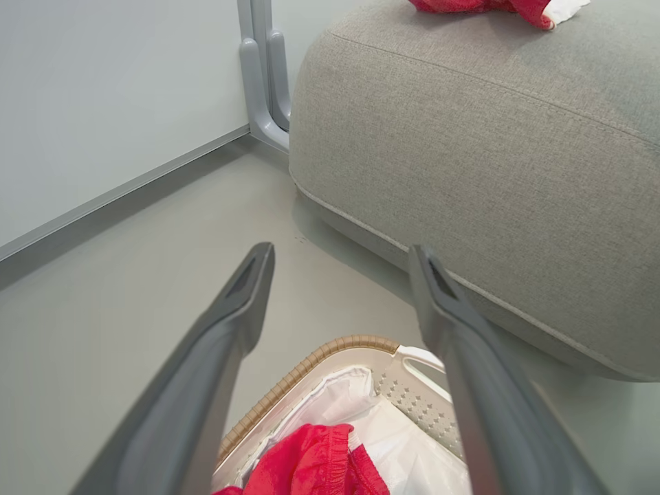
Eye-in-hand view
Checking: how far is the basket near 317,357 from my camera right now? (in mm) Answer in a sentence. The basket near 317,357 sits about 296 mm away.
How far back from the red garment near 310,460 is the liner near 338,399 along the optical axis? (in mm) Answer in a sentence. The liner near 338,399 sits 54 mm further back.
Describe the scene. Two dark grey gripper fingers reach over a pale floor, with a beige basket holding red and white fabric below them. A grey upholstered seat with more red fabric on top stands at the right. White panels with grey supports are at the upper left.
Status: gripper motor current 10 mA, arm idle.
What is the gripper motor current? The gripper motor current is 10 mA.
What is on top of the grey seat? A piece of red fabric with a bit of white is on top of the grey seat.
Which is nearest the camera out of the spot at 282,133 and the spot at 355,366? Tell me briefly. The spot at 355,366.
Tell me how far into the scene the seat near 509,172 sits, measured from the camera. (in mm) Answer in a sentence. The seat near 509,172 sits about 303 mm away.
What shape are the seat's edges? The seat's edges are softly rounded.
